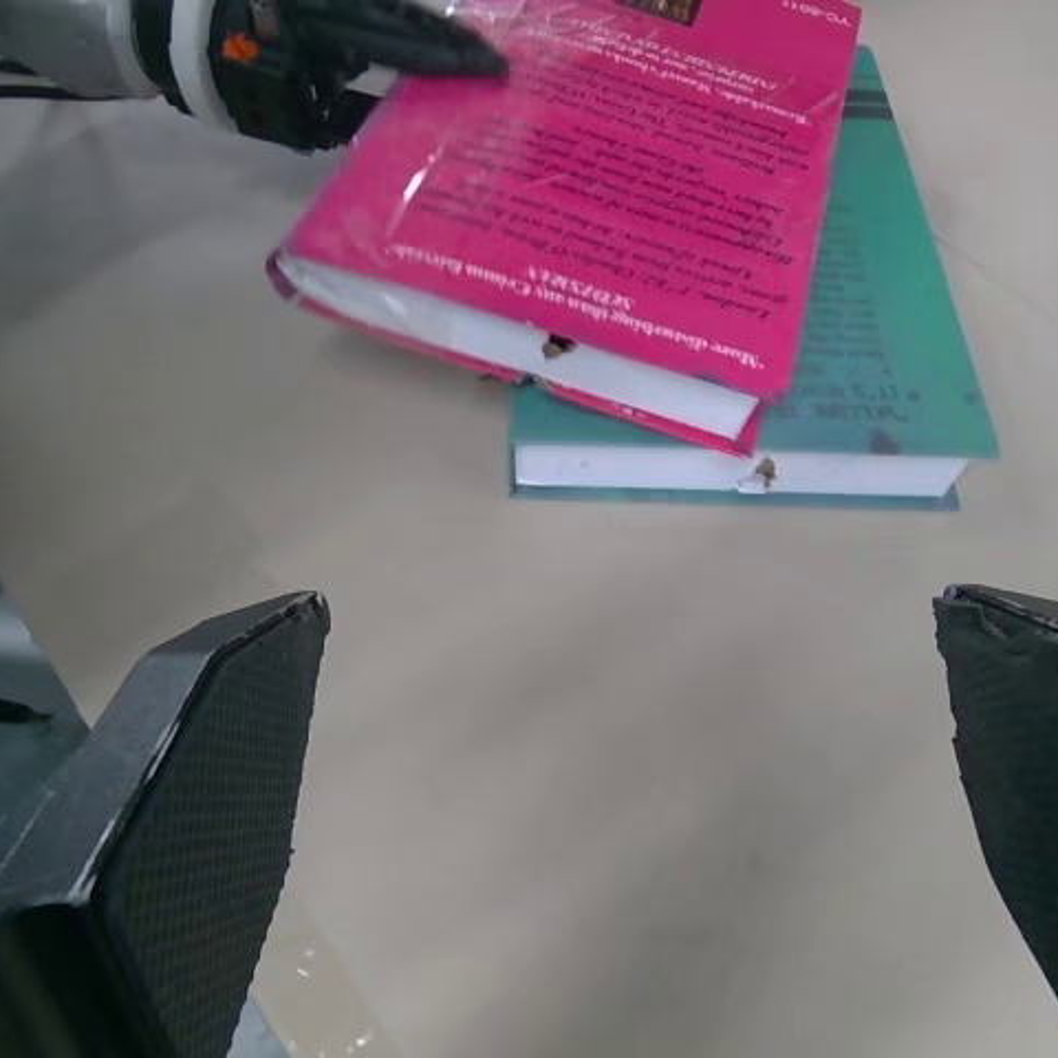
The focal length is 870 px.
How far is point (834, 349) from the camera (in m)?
0.294
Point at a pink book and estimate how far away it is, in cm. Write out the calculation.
Location: (594, 225)
Opposite edges: (390, 95), (817, 237)
Size in the image = sqrt((817 - 390)^2 + (237 - 95)^2) = 450 px
True size ≈ 15.6 cm
Distance from the camera = focal length * true size / size in the image = 870 * 15.6 / 450 = 30.2 cm
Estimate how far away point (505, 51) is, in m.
0.316
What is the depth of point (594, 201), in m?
0.284
